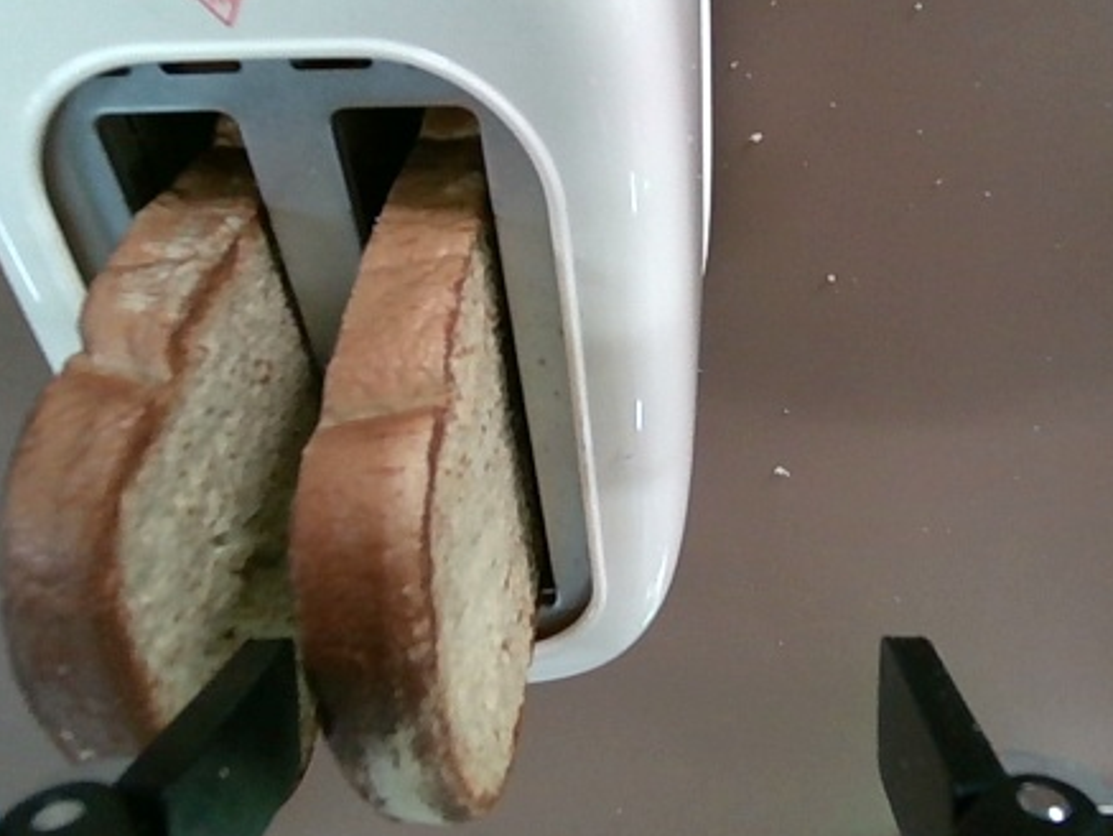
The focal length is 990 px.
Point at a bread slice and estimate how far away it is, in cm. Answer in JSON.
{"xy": [411, 539], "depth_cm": 13.5}
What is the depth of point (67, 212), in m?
0.177
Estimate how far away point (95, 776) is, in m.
0.157
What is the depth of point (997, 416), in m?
0.403
